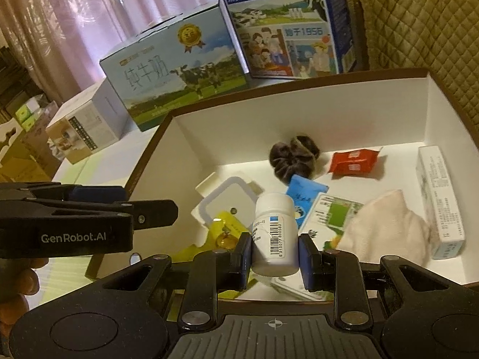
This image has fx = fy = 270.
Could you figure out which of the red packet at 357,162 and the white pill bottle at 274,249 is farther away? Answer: The red packet lies farther out.
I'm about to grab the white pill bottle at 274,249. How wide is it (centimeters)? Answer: I'd say 2 cm.
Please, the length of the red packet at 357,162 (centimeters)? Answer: I make the red packet at 357,162 about 6 cm.
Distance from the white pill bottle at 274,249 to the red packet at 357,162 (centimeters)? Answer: Close to 22 cm.
